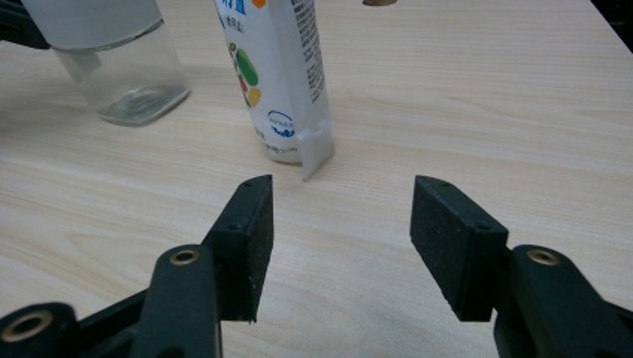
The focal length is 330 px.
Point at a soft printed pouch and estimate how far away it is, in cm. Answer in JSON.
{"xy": [275, 78], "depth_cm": 15.5}
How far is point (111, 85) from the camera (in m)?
0.254
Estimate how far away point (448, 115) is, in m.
0.239
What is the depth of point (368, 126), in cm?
24.0
